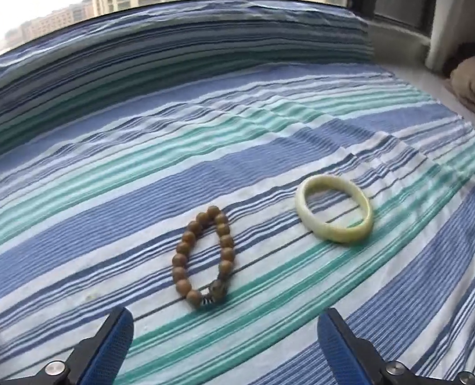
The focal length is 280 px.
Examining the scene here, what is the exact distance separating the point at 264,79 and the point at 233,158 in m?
0.233

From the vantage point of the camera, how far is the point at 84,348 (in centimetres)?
6.9

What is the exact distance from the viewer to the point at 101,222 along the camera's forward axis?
0.231 metres

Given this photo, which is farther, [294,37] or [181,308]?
[294,37]

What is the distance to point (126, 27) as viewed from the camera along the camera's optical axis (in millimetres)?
363

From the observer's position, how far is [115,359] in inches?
3.10

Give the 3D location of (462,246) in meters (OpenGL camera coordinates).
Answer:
(0.247, -0.046, -0.227)

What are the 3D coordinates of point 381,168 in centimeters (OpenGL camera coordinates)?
(17.2, 3.4, -30.2)

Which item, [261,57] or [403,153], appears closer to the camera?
[403,153]

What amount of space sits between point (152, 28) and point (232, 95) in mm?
178

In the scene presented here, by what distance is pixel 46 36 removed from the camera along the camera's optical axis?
0.358m

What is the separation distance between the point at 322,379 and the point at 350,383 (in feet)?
0.337

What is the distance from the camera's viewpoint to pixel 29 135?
0.337 metres

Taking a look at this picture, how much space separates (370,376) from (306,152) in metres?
0.277

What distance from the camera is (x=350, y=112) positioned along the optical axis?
398 mm

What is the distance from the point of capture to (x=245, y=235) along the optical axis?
0.227m

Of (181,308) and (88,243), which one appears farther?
(88,243)
